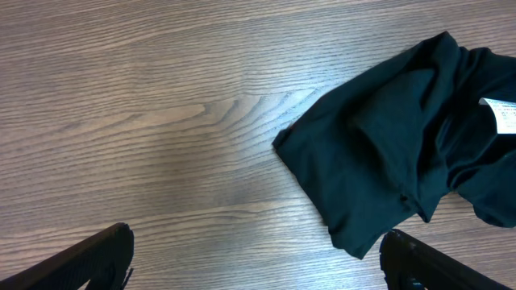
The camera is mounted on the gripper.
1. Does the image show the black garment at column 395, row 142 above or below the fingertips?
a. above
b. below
a. above
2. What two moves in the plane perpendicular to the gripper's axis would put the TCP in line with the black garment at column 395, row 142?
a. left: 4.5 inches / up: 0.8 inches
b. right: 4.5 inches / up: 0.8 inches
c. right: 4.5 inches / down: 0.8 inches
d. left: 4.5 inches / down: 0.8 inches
c. right: 4.5 inches / down: 0.8 inches
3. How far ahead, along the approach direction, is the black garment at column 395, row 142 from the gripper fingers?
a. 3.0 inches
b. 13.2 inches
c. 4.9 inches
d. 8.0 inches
c. 4.9 inches
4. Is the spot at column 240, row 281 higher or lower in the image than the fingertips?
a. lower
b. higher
a. lower
